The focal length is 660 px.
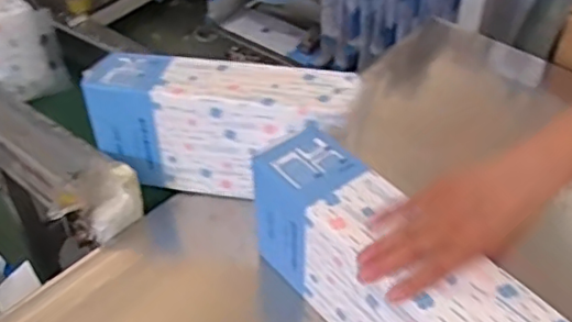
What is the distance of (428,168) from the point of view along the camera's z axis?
1.77m

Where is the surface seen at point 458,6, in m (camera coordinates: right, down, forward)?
(0.390, -0.354, 1.567)

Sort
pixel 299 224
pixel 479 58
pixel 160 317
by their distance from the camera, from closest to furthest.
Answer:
pixel 299 224
pixel 160 317
pixel 479 58

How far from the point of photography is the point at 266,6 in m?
2.15

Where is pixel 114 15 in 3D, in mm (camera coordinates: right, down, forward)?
(-608, -514, 2303)

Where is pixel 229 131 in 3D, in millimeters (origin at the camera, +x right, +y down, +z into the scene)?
(-69, -35, 788)

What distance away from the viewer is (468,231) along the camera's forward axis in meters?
0.59

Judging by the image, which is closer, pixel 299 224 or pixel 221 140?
pixel 299 224

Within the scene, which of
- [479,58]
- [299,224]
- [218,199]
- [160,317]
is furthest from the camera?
[479,58]

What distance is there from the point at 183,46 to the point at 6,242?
0.94 metres

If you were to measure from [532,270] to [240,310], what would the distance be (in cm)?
49.5

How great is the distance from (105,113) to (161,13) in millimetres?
1690

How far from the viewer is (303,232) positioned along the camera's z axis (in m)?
0.69

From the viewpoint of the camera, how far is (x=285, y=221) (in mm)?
699

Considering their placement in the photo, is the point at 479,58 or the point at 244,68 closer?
the point at 244,68

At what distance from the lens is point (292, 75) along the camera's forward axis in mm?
796

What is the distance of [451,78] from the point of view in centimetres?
157.7

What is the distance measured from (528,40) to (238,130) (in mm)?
1205

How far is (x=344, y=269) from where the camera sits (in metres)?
0.64

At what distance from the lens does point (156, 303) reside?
77.3 cm

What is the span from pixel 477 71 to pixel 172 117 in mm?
942

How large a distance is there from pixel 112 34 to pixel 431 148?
1.11 meters

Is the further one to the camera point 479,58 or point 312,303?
point 479,58
